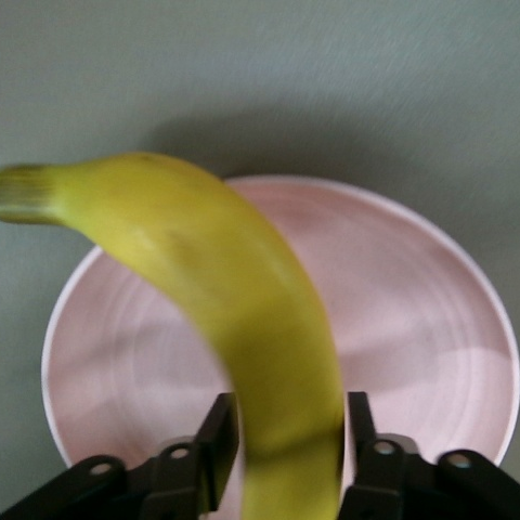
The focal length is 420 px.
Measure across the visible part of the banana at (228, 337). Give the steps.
Real size ≈ 12.2 cm
Edges: (82, 163), (340, 471)
Size in the image = √((340 - 82)² + (471 - 163)²) = 402 px
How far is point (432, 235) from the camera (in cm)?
15.9
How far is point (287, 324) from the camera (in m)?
0.120
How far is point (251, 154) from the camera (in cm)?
16.8
